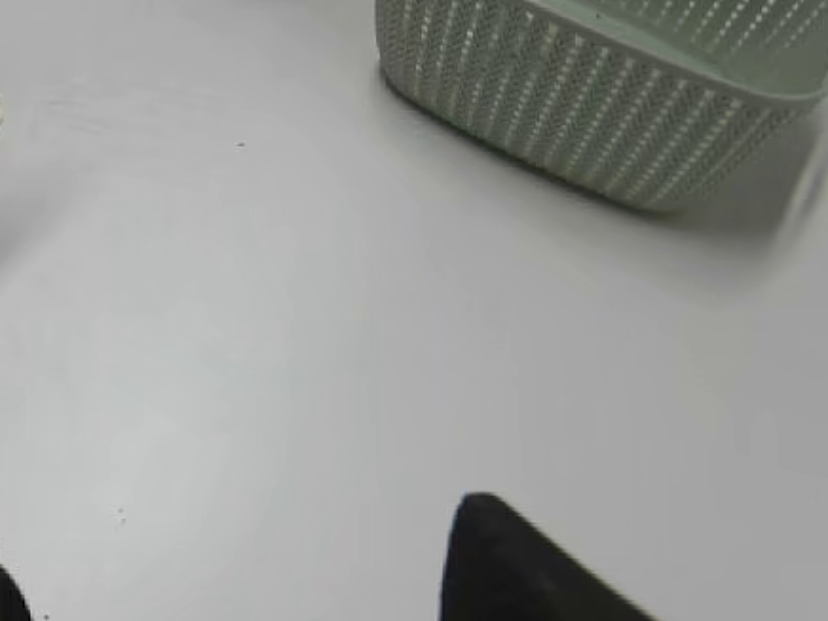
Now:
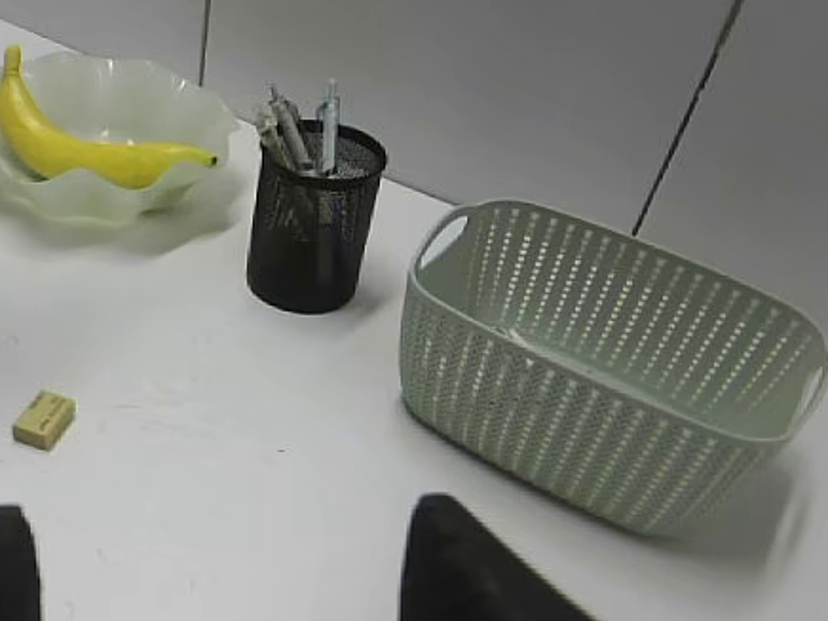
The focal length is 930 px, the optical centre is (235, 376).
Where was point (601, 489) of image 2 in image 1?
[602, 163]
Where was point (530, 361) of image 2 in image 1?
[530, 15]
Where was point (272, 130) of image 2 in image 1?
out of view
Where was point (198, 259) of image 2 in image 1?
out of view
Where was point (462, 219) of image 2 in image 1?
out of view
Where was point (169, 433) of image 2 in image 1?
[112, 133]
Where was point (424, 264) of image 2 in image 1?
out of view
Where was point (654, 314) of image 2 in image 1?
out of view
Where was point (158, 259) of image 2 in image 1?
out of view
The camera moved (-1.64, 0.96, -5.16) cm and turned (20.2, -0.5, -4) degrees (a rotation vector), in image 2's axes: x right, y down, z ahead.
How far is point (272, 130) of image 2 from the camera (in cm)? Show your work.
In image 1: out of view, so can't triangulate
Depth ~ 57.1 cm
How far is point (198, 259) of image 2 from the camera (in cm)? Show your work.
In image 1: out of view, so can't triangulate
Depth ~ 65.3 cm
